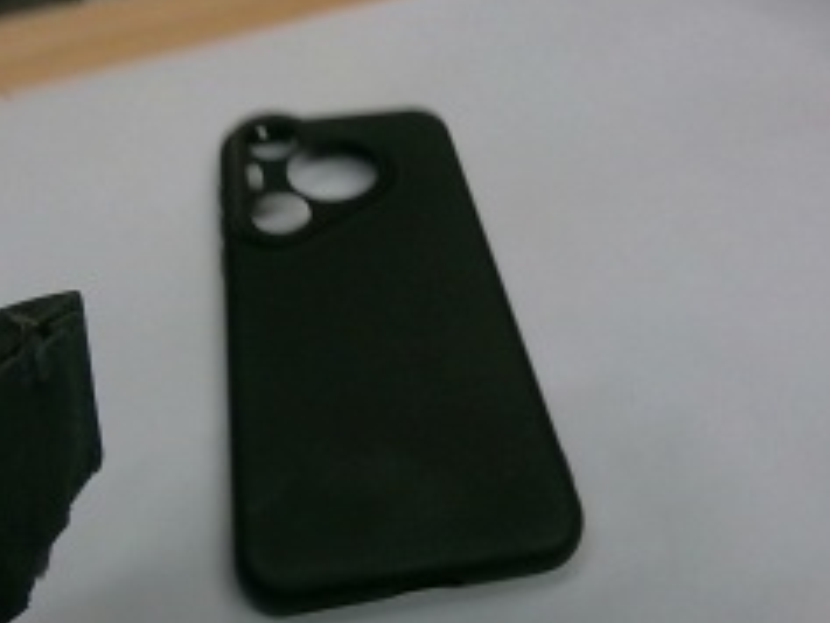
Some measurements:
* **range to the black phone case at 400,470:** 17.4 cm.
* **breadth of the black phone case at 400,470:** 7.6 cm.
